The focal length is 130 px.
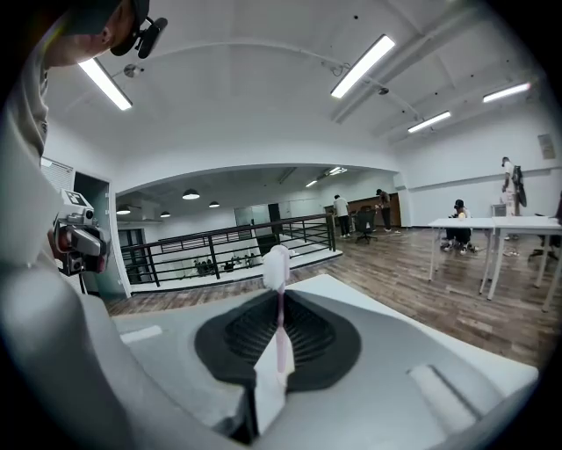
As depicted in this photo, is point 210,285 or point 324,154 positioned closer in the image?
point 210,285

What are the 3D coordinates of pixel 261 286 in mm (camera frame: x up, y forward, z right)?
(-1013, 1961, -341)

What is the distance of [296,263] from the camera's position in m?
2.74

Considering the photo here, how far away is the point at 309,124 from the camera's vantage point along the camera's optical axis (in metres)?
2.61

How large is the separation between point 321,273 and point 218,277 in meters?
1.88

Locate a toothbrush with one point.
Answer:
[277,269]

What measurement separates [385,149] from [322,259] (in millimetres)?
4132

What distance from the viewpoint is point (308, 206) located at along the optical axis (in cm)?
578.3

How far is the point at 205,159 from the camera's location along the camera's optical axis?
207.9cm

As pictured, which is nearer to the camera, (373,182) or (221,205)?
(373,182)

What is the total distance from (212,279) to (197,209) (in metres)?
4.56

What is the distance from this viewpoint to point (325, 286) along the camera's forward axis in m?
0.51

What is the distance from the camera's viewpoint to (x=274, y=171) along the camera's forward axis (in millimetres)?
5521

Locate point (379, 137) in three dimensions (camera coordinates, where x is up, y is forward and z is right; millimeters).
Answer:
(2733, 3223, 3097)

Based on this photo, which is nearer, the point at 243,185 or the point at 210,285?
the point at 210,285

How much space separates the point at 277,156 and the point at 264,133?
56.0cm

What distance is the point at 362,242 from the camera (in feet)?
11.65

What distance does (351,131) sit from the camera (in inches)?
116.83
